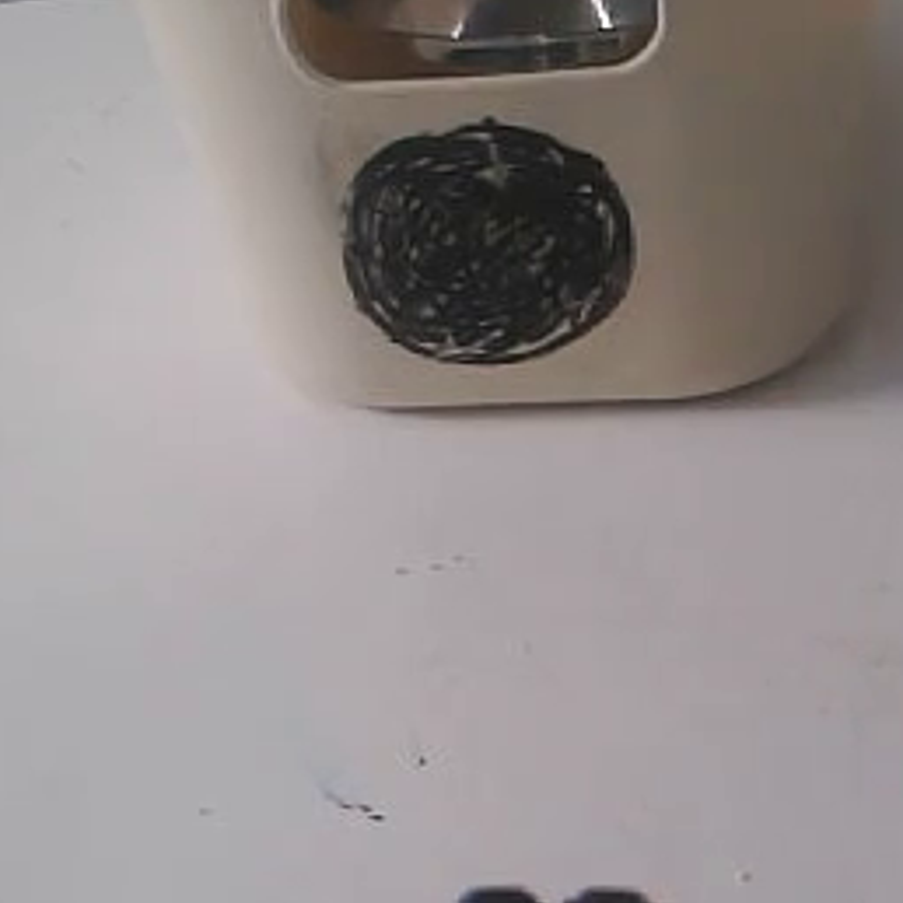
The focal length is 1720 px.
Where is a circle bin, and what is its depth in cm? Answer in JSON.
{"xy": [505, 110], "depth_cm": 36.6}
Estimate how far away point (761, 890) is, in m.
0.304
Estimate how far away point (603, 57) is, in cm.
36.2
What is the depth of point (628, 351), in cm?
41.1
